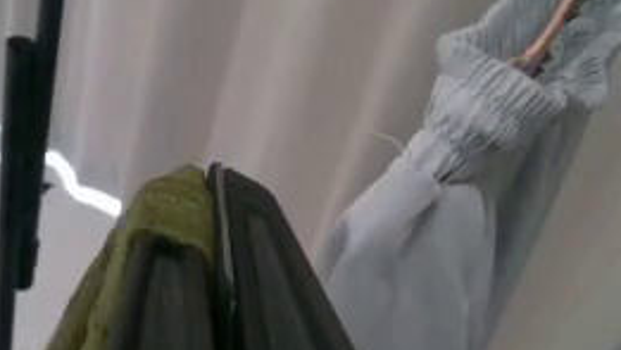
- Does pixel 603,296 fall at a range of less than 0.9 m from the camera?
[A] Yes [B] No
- B
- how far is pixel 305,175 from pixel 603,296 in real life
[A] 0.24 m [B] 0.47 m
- B
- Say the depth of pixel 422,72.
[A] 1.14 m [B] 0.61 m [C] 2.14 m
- A
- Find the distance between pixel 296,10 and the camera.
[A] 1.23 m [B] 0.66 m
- A
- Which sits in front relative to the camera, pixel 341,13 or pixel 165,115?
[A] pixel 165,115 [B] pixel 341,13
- B
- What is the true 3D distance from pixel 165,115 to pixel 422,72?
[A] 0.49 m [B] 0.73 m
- A
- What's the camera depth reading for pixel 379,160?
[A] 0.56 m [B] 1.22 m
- B
